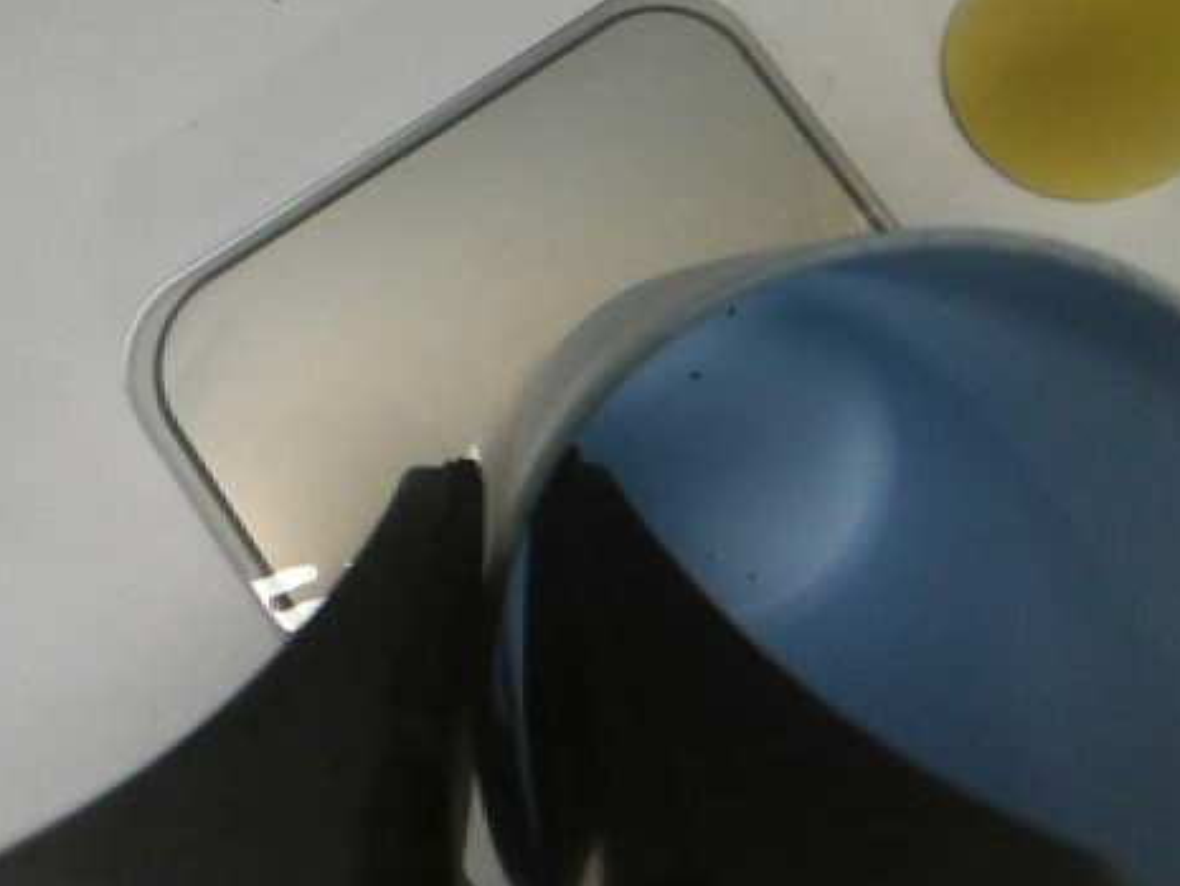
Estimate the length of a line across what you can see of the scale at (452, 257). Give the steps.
Actual size ≈ 14.0 cm
Edge pixels: (183, 486), (786, 81)
Apparent size = sqrt((786 - 183)^2 + (486 - 81)^2) = 726 px
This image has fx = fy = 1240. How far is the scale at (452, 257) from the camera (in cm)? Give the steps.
Depth = focal length * actual size / apparent size = 1240 * 14.0 / 726 = 23.9 cm
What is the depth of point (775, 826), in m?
0.062
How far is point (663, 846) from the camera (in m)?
0.061
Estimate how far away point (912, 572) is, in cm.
17.0
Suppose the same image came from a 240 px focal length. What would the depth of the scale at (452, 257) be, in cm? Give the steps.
Depth = focal length * actual size / apparent size = 240 * 14.0 / 726 = 4.6 cm
